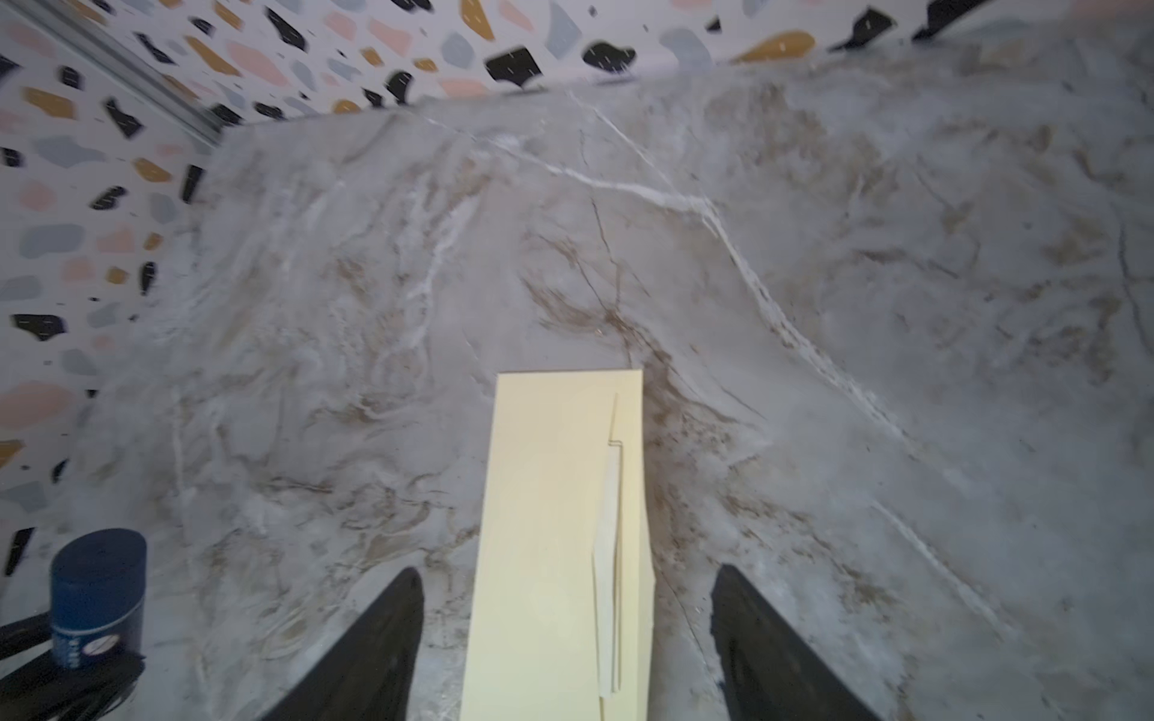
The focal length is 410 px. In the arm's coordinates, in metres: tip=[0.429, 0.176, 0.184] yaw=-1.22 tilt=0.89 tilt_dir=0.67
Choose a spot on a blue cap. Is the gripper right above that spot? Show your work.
Blue cap: at (98, 566)
Going straight down, the gripper lands at: (664, 547)
Error right in the picture ≈ -0.198 m
Error up in the picture ≈ 0.000 m
Picture right, in the arm's axes = (cos(yaw), sin(yaw)) = (cos(-1.22), sin(-1.22)) = (0.344, -0.939)
Picture up, in the arm's axes = (-sin(yaw), cos(yaw)) = (0.939, 0.344)
Move = error right · picture right + error up · picture up = -0.198 · (0.344, -0.939) + 0.000 · (0.939, 0.344) = (-0.068, 0.186) m
New position = tip + move = (0.429, 0.176) + (-0.068, 0.186) = (0.361, 0.362) m
Length of the move = √((-0.068)² + 0.186²) = 0.198 m
Lined up (within 0.02 m)? 0.198 ≥ 0.02, so no
